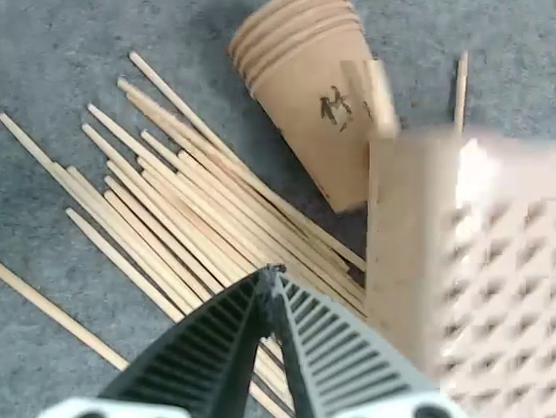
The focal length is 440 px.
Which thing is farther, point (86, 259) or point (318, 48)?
point (86, 259)

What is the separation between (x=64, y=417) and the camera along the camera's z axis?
7.5 centimetres

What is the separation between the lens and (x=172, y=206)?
0.26 m

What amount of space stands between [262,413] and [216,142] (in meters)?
0.16

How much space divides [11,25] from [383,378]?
1.027ft

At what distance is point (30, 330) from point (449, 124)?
0.948 ft

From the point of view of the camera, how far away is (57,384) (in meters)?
0.24

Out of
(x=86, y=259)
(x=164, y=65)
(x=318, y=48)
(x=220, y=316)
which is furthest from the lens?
(x=164, y=65)

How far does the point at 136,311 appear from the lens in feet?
0.82

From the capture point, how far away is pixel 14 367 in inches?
9.31

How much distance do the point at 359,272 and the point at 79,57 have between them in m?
0.22

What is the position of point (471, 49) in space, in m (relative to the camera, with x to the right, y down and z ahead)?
(0.141, -0.116, 0.321)

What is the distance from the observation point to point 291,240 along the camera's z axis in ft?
0.88

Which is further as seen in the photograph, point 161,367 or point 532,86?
point 532,86

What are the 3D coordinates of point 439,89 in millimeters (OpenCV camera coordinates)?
(114, -84, 310)

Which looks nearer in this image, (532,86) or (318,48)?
(318,48)

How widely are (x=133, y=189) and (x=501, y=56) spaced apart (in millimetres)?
275

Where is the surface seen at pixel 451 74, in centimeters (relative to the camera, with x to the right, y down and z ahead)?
(12.3, -9.6, 31.4)

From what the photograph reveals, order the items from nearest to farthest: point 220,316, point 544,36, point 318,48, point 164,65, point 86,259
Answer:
point 220,316, point 318,48, point 86,259, point 164,65, point 544,36

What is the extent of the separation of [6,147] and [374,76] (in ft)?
0.71

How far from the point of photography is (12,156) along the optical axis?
26.4 cm

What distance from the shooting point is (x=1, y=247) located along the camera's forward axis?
0.823ft

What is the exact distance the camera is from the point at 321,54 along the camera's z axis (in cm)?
22.5
